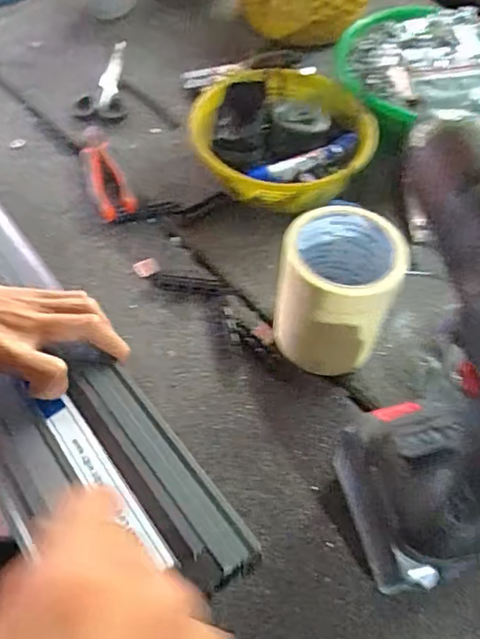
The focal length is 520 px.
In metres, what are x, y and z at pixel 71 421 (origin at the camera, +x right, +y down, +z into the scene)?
(-0.119, 0.074, 0.373)

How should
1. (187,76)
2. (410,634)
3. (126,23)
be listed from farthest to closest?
(126,23) → (187,76) → (410,634)

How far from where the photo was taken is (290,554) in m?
0.39

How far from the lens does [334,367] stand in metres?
0.47

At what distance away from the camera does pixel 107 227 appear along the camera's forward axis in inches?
23.55

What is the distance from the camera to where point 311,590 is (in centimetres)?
37.2

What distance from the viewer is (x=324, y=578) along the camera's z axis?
1.233 ft

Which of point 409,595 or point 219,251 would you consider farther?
point 219,251

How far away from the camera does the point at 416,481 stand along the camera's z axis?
29.0 cm

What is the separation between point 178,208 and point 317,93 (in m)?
0.22

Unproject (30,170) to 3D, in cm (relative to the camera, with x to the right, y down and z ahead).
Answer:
(-24.1, -16.9, 65.7)

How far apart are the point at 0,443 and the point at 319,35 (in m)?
0.73

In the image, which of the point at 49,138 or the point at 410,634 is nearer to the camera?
the point at 410,634

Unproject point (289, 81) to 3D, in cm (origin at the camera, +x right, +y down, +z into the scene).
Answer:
(6.0, -27.3, 65.0)

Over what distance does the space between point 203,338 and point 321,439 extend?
0.15m

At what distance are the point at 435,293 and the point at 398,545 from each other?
1.008ft

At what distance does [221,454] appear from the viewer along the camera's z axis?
17.38 inches

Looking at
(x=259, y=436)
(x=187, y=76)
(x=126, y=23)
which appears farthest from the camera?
(x=126, y=23)

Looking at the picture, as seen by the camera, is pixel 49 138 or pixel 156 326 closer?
pixel 156 326

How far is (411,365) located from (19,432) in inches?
13.56

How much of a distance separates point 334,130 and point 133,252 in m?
0.26

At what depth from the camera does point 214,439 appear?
45.1 cm

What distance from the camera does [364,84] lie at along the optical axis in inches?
25.52
